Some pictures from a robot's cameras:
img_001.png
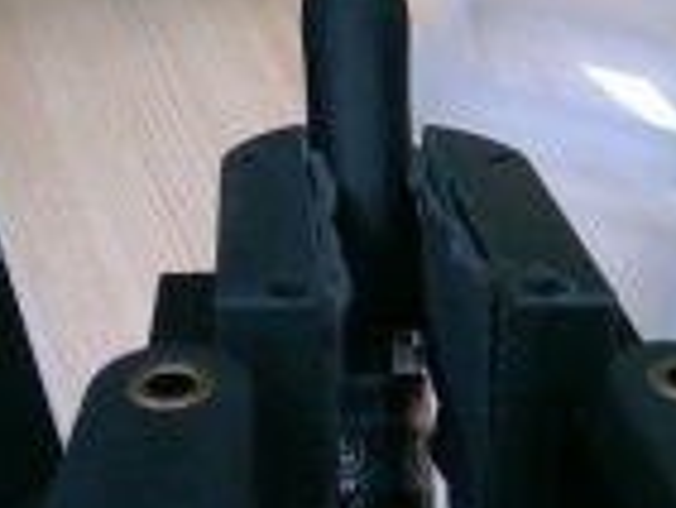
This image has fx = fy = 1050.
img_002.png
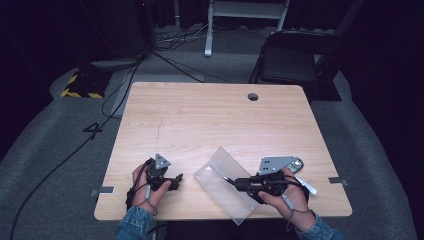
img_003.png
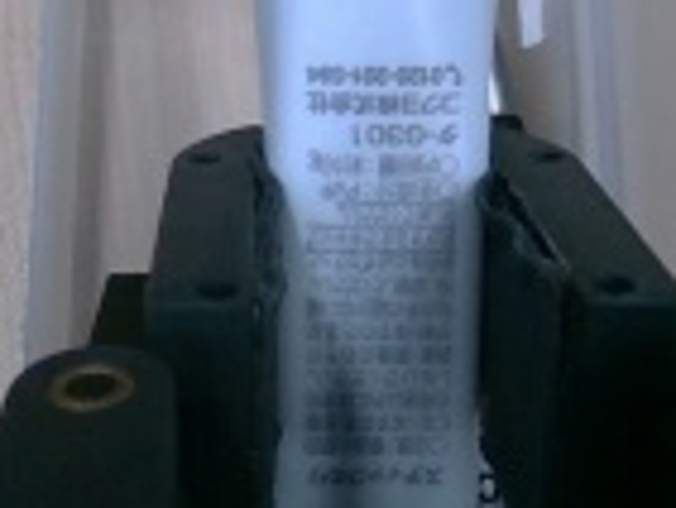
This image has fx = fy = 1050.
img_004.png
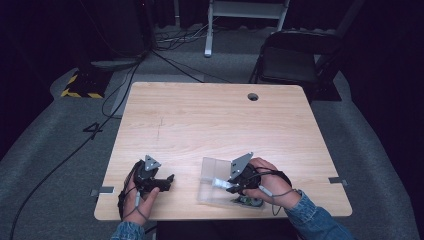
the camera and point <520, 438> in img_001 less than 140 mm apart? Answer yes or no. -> Yes
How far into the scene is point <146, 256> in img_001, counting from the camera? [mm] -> 245
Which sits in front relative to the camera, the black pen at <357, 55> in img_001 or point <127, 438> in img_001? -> point <127, 438> in img_001
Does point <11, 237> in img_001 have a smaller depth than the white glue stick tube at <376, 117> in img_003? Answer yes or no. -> No
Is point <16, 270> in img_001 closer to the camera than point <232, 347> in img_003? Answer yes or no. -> No
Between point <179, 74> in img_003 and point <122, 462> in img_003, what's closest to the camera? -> point <122, 462> in img_003
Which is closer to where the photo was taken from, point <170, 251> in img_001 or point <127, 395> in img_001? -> point <127, 395> in img_001
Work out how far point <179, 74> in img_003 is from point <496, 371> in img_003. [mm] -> 84
